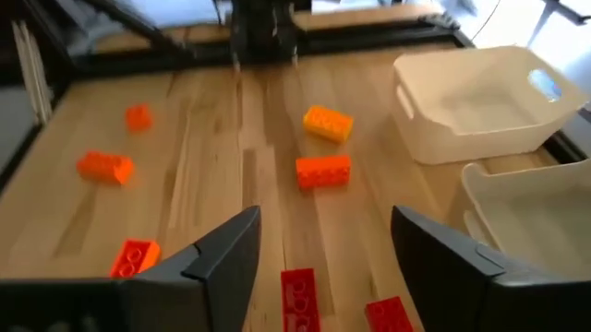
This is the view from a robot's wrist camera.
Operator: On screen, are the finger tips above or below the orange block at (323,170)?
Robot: below
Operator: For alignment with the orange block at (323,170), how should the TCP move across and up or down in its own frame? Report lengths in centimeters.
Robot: right 1.6 and down 7.4
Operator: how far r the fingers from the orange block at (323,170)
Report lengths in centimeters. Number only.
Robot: 24.9
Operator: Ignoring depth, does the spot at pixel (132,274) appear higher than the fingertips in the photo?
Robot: no
